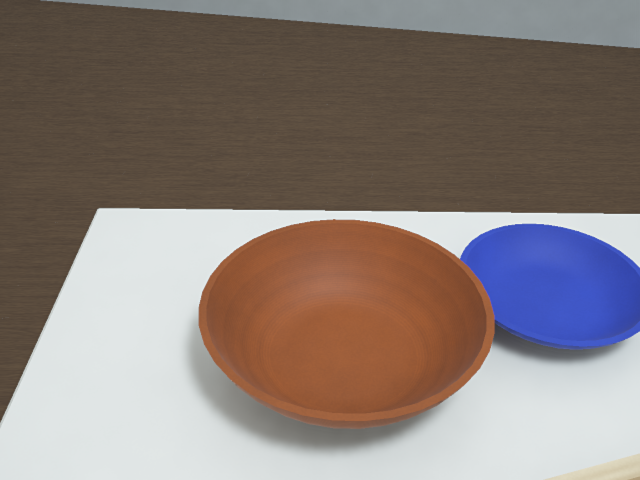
Of the bowl @ (557, 285) and the spot at (564, 126), the one farther from the camera is the spot at (564, 126).
Measured from the camera, the closer of the spot at (418, 336) and the spot at (588, 102) is the spot at (418, 336).
The Euclidean distance from the bowl @ (557, 285) to the spot at (564, 126) measures 1.63 metres.
The distance from the camera to the spot at (567, 304) comes out to 0.31 metres.
Seen from the camera, the spot at (634, 244) lies at a depth of 0.35 metres.
Between the spot at (147, 300) and the spot at (534, 138), the more distant from the lens is the spot at (534, 138).
